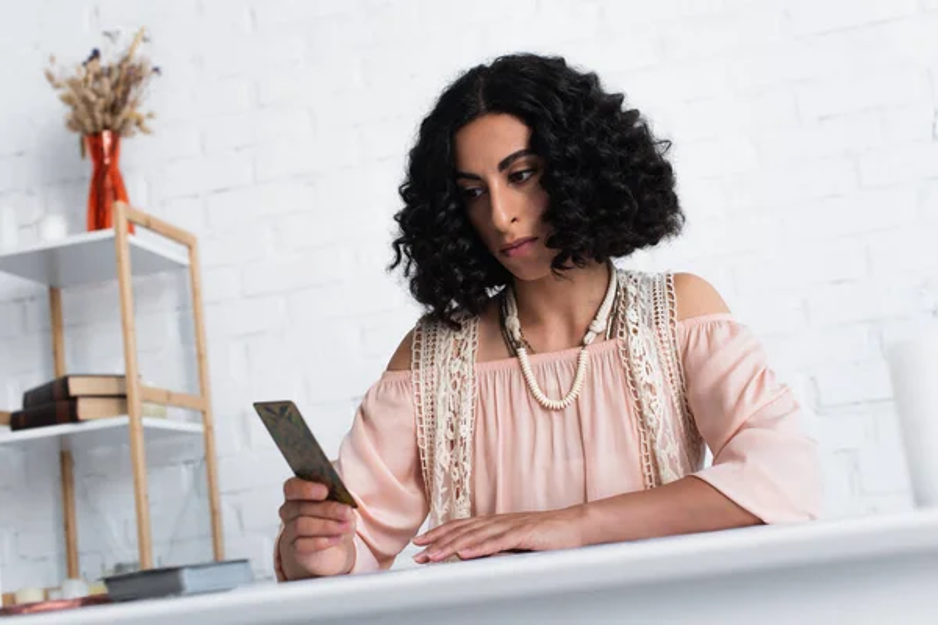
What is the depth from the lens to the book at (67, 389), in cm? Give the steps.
Edges: (23, 394), (125, 382)
Physical size parallel to the image plane ≈ 22.8 cm
Apparent size = √((125 − 23)² + (394 − 382)²) = 103 px
Focal length ≈ 1150 px
Depth = focal length × physical size / apparent size = 1150 × 22.8 / 103 = 254.6 cm
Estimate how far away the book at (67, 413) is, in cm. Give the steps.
Edges: (9, 419), (126, 403)
Physical size parallel to the image plane ≈ 26.2 cm
Apparent size = √((126 − 9)² + (419 − 403)²) = 118 px
Depth = focal length × physical size / apparent size = 1150 × 26.2 / 118 = 255.3 cm
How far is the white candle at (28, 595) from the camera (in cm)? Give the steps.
Edges: (14, 597), (45, 593)
Physical size parallel to the image plane ≈ 6.0 cm
Apparent size = √((45 − 14)² + (597 − 593)²) = 31 px
Depth = focal length × physical size / apparent size = 1150 × 6.0 / 31 = 222.6 cm
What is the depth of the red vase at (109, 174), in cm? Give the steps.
Edges: (105, 130), (107, 228)
Physical size parallel to the image plane ≈ 23.2 cm
Apparent size = √((107 − 105)² + (228 − 130)²) = 98 px
Depth = focal length × physical size / apparent size = 1150 × 23.2 / 98 = 272.2 cm
